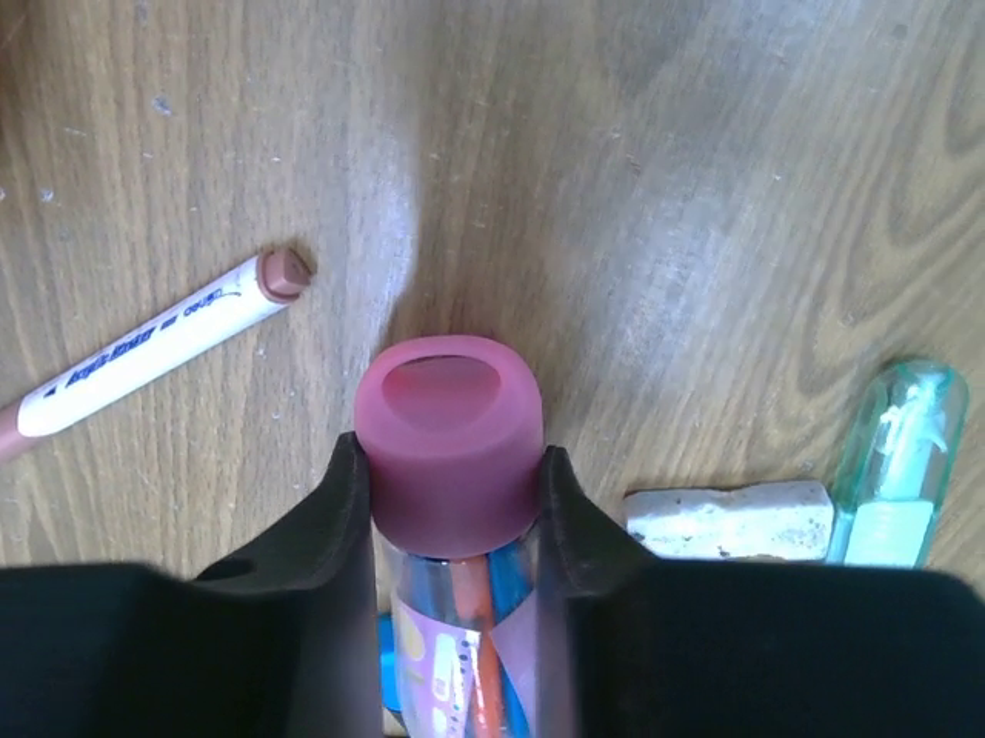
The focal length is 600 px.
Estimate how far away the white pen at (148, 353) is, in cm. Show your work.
Physical span ≈ 1.3 cm
Edges: (134, 329), (161, 374)
Span in the image = sqrt((161 - 134)^2 + (374 - 329)^2) = 52 px
Distance = focal length * physical span / span in the image = 600 * 1.3 / 52 = 15.0 cm
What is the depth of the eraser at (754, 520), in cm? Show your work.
Physical span ≈ 5.5 cm
Edges: (624, 520), (831, 520)
Span in the image = 831 - 624 = 207 px
Distance = focal length * physical span / span in the image = 600 * 5.5 / 207 = 15.9 cm
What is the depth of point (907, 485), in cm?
15.1
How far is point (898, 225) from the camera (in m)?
0.13
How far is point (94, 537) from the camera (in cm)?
19.8
